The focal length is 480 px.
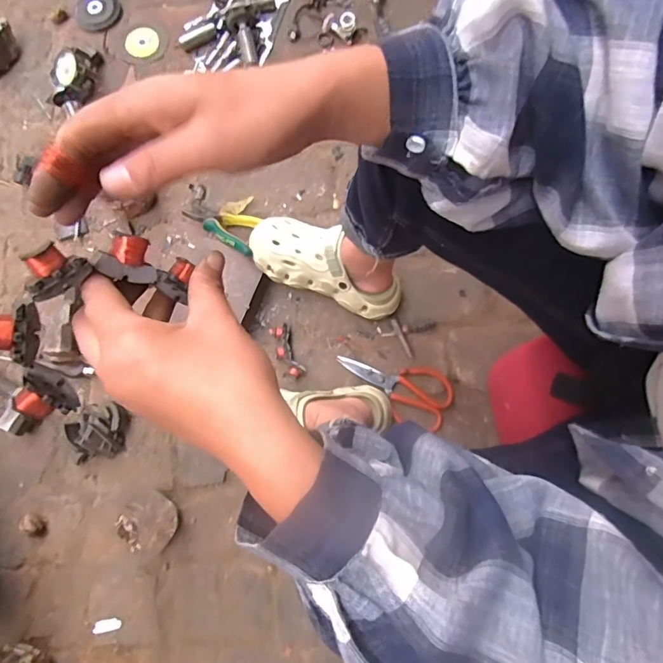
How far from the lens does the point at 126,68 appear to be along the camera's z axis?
0.895 meters

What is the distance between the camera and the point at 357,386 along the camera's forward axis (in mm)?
782

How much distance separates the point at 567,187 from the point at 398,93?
5.04 inches

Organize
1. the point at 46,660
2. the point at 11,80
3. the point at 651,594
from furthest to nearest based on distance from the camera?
the point at 11,80 → the point at 46,660 → the point at 651,594

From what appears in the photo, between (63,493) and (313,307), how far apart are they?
514 millimetres

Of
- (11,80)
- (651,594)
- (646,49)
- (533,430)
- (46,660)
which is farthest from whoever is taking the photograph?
(11,80)

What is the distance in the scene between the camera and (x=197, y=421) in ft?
0.769

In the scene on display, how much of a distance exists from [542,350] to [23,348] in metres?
0.597

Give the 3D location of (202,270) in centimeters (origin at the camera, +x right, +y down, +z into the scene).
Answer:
(-7.4, -3.5, 27.4)

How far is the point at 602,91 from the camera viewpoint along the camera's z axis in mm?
283

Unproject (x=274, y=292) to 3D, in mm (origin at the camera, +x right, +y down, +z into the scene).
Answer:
(-101, -68, 833)

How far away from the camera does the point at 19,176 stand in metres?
0.846

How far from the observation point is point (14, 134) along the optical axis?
870 millimetres

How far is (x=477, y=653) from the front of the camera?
0.234 m

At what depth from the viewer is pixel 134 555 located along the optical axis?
76.0 centimetres

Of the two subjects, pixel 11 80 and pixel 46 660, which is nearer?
pixel 46 660

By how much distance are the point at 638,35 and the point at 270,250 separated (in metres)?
0.558

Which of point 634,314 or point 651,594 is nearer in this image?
point 651,594

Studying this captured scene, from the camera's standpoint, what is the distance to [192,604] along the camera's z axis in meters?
0.744

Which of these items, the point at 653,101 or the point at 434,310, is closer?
the point at 653,101

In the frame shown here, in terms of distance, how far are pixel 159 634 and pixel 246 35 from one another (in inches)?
40.11

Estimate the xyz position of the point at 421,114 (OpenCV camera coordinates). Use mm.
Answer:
(51, -124, 272)

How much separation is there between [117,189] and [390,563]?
0.231m
